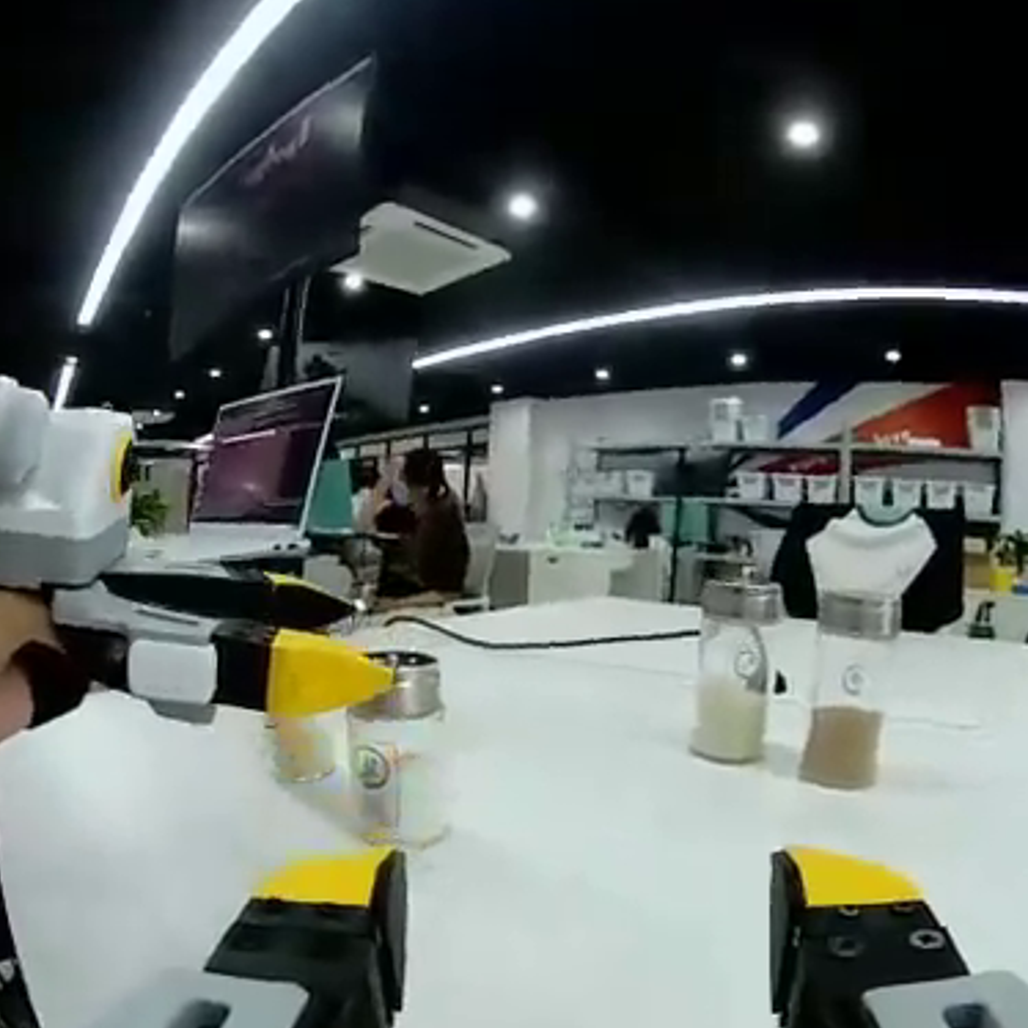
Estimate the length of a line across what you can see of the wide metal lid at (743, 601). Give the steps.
True size ~ 5.3 cm
Edge pixels: (702, 601), (781, 601)
Apparent size = 781 - 702 = 79 px
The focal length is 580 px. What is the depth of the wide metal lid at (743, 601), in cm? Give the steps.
Depth = focal length * true size / apparent size = 580 * 5.3 / 79 = 38.9 cm
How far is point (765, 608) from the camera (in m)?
0.365
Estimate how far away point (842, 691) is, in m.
0.332
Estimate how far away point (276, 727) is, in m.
0.299
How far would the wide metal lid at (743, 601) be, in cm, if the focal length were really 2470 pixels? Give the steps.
Depth = focal length * true size / apparent size = 2470 * 5.3 / 79 = 165.7 cm
